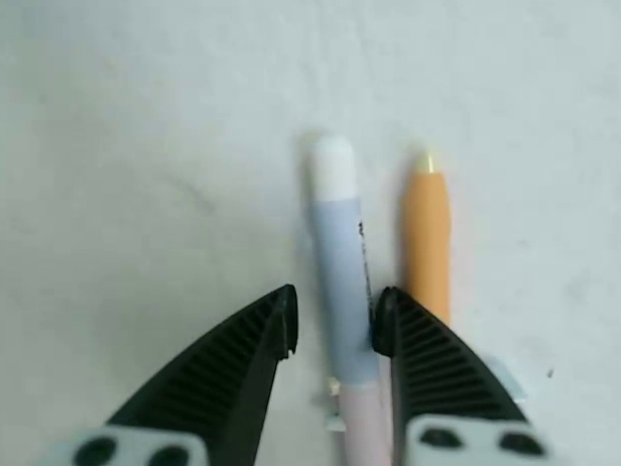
How far does the orange pen at (428, 228) lie from the point of view of this shot? Report lengths in millimetres. Tell me briefly. Answer: Somewhere near 128 millimeters.
What is the distance between the orange pen at (428, 228) and the pale blue pen at (343, 253), measured point to point? Report lengths in millimetres. Tell me briefly. Answer: ~25 millimeters
Say how much deeper the pale blue pen at (343, 253) sits than the spot at pixel (470, 392). Report lengths in millimetres. Tell me briefly. Answer: Roughly 43 millimeters farther from the camera.
More than 300 millimeters between the camera and the spot at pixel (176, 311)? True or false? Answer: False
What's the depth to the spot at pixel (29, 219)? Report lengths in millimetres. Tell me briefly. Answer: 144 millimeters.
The spot at pixel (72, 411) — depth? Report lengths in millimetres. Tell me briefly. Answer: Maybe 160 millimeters.
